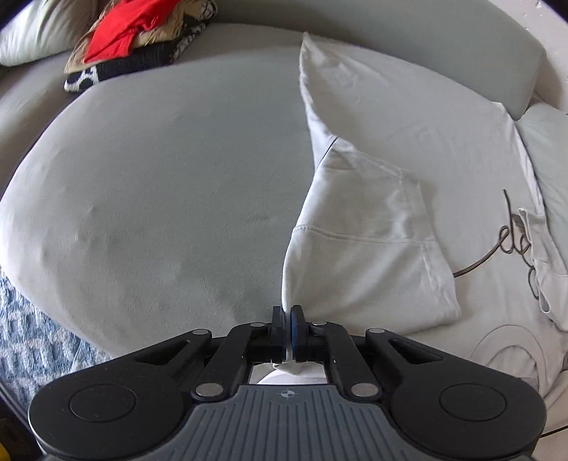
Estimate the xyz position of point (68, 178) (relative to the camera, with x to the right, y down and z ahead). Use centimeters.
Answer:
(-22.2, -5.7, 20.3)

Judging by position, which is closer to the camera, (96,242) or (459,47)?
(96,242)

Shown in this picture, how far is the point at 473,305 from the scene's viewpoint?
0.165m

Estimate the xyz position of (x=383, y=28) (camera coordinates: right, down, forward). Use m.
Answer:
(0.196, -0.413, 0.393)

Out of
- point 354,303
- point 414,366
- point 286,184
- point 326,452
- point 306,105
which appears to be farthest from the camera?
point 306,105

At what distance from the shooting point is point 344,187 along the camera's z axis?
7.53 inches

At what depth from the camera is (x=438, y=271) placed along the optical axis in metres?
0.176

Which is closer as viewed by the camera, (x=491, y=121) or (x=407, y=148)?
(x=407, y=148)

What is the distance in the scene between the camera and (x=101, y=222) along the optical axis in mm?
180

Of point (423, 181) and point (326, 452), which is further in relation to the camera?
point (423, 181)

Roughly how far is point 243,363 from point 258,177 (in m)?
0.167

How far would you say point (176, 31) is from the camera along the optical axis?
304mm

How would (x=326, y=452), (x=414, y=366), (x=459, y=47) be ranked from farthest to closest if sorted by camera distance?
(x=459, y=47)
(x=414, y=366)
(x=326, y=452)

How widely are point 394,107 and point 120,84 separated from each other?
0.390 metres

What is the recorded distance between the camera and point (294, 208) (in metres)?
0.200

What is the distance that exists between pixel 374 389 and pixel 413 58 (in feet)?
1.942

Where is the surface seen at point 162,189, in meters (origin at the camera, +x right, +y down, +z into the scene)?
(-0.102, -0.035, 0.205)

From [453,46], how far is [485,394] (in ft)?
2.031

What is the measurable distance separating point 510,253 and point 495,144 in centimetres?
23.0

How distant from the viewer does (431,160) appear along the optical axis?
0.845ft

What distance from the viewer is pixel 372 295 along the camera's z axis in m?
0.155

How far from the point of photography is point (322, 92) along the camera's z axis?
11.68 inches

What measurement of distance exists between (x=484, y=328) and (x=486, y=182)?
0.645 feet
